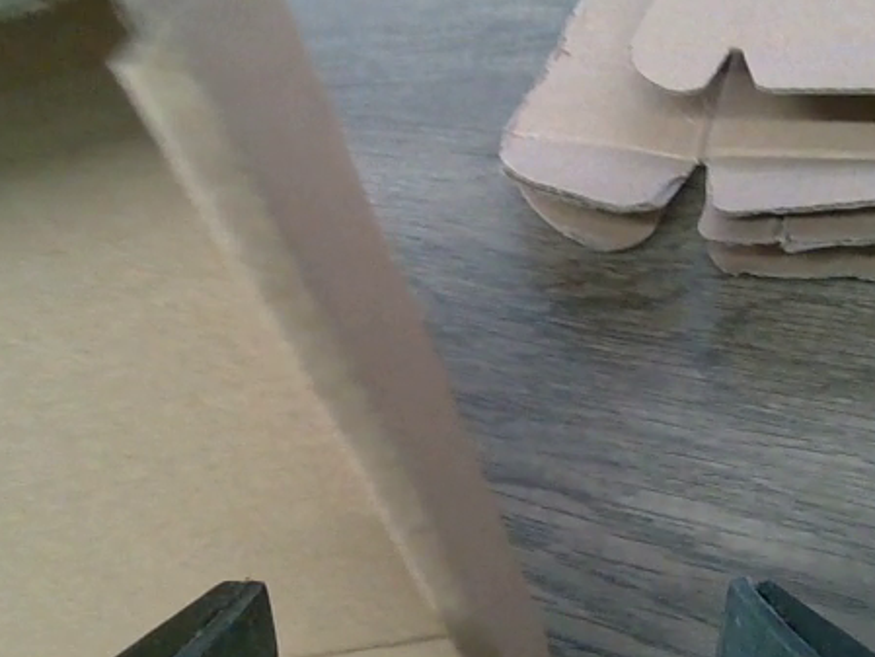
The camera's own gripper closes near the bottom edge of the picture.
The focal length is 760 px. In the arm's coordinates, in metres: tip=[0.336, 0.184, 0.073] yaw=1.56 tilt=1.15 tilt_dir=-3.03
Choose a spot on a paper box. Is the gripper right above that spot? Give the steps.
Paper box: pixel (156, 375)
Where the gripper would land: (512, 652)
Gap right in the picture ≈ -0.043 m
Gap up in the picture ≈ 0.032 m
Picture right, in the arm's axes = (cos(yaw), sin(yaw)) = (cos(1.56), sin(1.56)) = (0.011, 1.000)
Picture up, in the arm's axes = (-sin(yaw), cos(yaw)) = (-1.000, 0.011)
Move = gap right × picture right + gap up × picture up = -0.043 × (0.011, 1.000) + 0.032 × (-1.000, 0.011) = (-0.032, -0.043) m
Target = tip + move = (0.336, 0.184) + (-0.032, -0.043) = (0.304, 0.141) m
Distance to move = √((-0.032)² + (-0.043)²) = 0.054 m
Lined up (within 0.02 m)? 0.054 ≥ 0.02, so no
